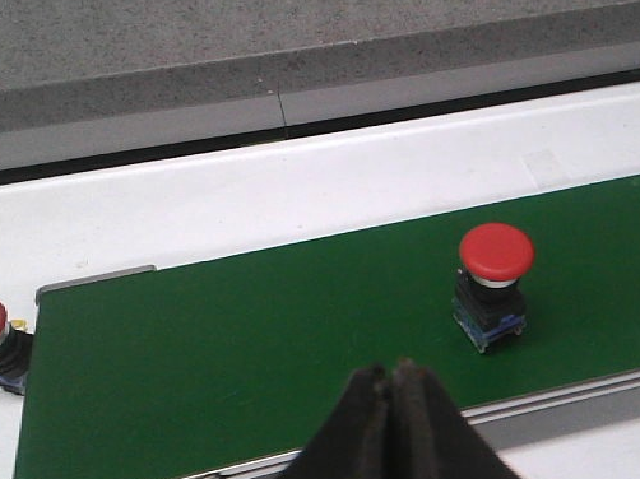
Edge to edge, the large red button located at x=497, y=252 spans 3.8 cm.
